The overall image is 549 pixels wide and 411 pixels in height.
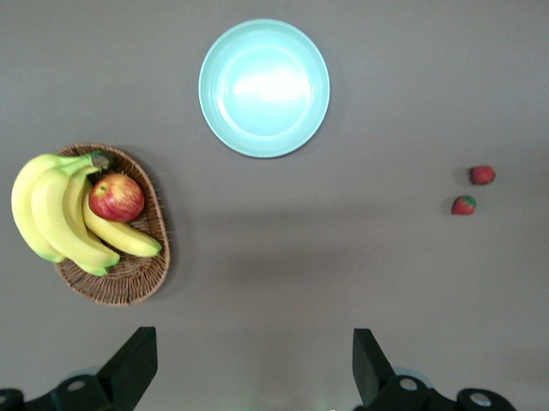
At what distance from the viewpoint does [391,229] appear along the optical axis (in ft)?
1.839

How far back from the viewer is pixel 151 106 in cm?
52.8

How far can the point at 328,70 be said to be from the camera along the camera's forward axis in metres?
0.511

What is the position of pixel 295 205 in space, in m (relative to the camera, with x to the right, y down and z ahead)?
(0.031, -0.005, 0.556)

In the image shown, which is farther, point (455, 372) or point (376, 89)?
point (455, 372)

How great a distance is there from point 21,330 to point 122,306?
0.206m

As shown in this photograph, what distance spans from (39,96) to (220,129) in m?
0.299

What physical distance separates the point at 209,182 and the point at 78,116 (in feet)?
0.776

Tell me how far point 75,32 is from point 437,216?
648 mm

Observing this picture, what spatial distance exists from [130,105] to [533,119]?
63.9 cm

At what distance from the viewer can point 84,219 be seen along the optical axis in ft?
1.683

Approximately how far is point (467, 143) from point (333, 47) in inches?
10.30

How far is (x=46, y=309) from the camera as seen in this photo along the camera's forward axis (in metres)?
0.609

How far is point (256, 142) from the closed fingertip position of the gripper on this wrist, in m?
0.399

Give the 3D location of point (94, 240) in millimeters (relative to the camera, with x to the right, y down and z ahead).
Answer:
(-288, 49, 522)

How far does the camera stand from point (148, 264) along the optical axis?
22.46 inches

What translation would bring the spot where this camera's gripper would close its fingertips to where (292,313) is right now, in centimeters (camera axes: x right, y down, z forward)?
(3.9, 12.6, 43.3)

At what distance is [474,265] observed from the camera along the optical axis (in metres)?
0.570

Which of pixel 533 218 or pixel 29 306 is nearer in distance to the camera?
pixel 533 218

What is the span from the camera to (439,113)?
52.0 cm

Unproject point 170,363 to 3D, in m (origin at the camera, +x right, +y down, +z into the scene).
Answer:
(-0.203, 0.293, 0.626)

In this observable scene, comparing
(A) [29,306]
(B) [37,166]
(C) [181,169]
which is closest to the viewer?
(B) [37,166]

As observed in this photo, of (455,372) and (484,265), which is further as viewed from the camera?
(455,372)

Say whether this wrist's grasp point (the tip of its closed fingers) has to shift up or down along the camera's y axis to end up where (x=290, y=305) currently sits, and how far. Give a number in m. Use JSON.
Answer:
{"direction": "down", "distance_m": 0.110}

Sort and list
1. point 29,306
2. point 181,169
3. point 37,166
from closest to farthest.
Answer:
point 37,166 < point 181,169 < point 29,306

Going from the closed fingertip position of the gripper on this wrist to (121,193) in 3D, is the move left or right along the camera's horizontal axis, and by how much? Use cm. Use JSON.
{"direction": "left", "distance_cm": 22.7}

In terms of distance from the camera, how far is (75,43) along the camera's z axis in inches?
20.14
